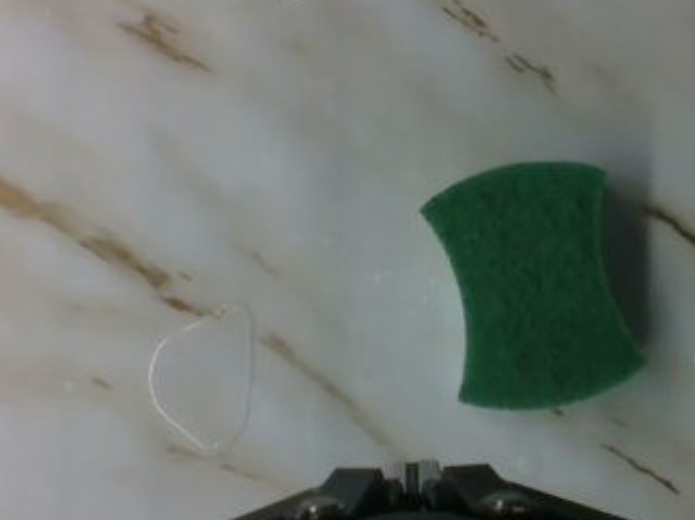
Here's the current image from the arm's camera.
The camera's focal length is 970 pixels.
> Does the hair have a width larger than 9 centimeters? Reply YES or NO.
NO.
> Depth to the hair, please. Use centimetres. No need to be exact.
42
